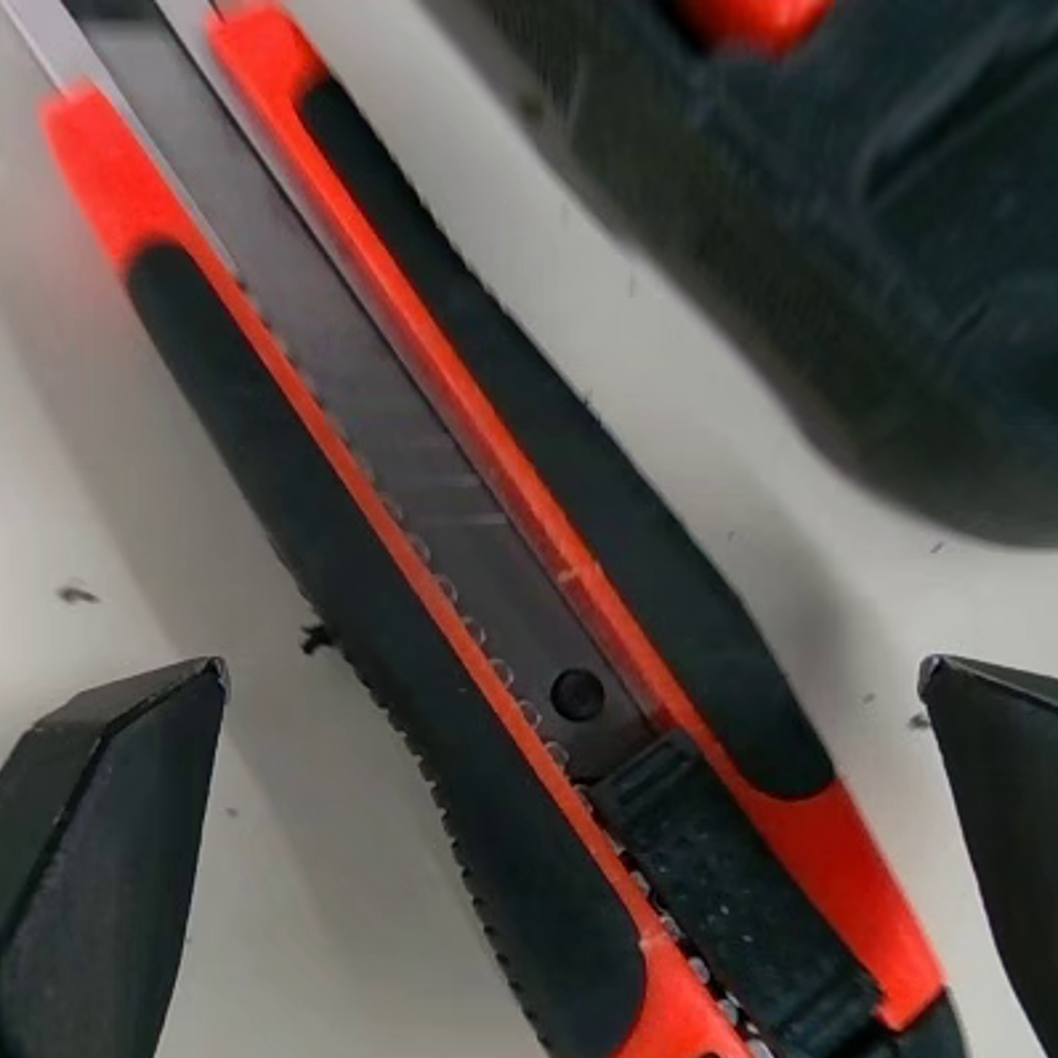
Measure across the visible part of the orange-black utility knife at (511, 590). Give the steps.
True size ≈ 3.4 cm
Endpoints: (360, 674), (662, 507)
Size in the image = sqrt((662 - 360)^2 + (674 - 507)^2) = 345 px
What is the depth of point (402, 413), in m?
0.10
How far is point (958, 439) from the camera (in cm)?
10.3
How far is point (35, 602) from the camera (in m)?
0.10
